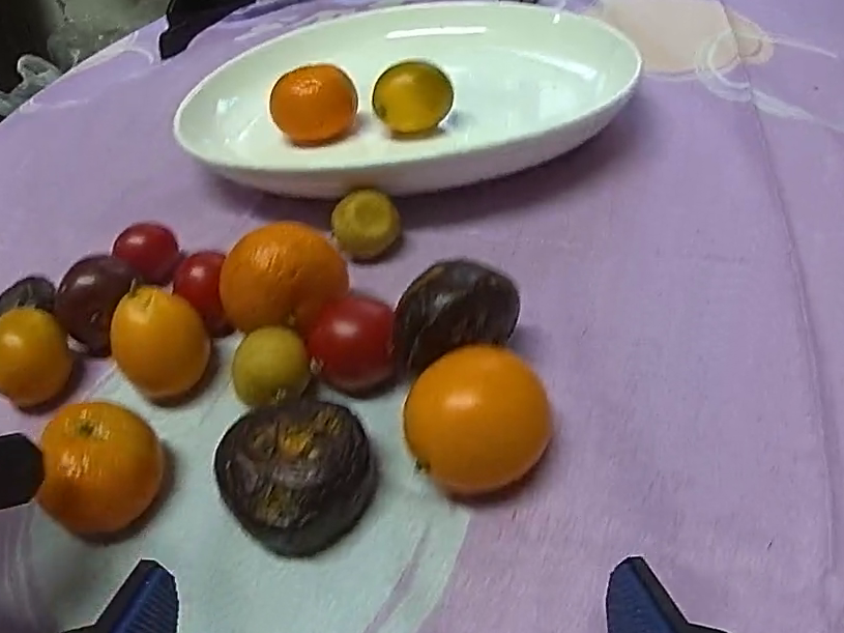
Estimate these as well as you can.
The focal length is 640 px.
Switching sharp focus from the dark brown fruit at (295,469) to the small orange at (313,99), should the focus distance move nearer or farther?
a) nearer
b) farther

b

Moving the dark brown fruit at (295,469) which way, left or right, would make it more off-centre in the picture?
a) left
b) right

a

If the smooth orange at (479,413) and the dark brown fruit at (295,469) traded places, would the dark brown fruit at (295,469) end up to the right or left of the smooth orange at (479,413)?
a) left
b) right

b

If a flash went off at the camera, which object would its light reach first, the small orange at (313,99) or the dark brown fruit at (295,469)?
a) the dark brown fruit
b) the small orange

a

